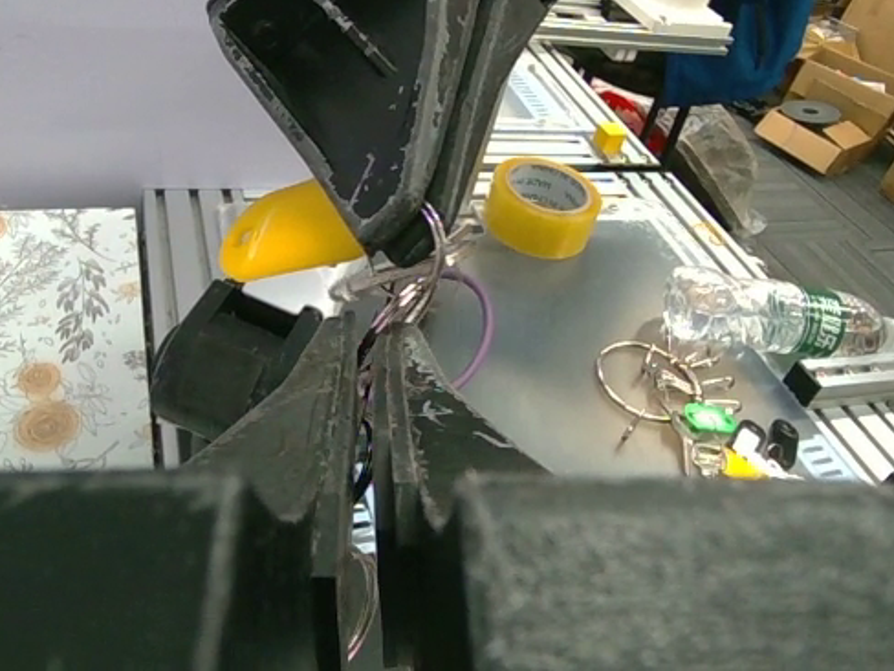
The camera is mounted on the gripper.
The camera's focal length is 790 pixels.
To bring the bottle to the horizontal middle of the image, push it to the left.
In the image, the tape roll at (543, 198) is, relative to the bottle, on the left.
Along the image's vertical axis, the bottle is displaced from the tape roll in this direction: down.
